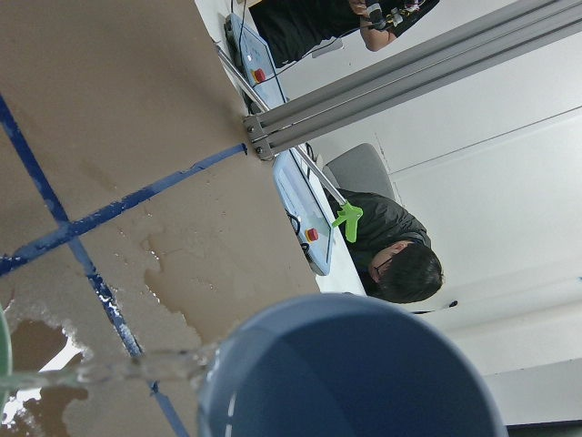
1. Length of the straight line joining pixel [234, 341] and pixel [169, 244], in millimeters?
173 mm
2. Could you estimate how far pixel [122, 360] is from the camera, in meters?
0.285 m
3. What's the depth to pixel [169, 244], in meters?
0.372 m
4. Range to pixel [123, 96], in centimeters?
37.9 cm
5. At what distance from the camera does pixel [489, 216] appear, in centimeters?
250.0 cm
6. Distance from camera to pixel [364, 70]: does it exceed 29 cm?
Yes
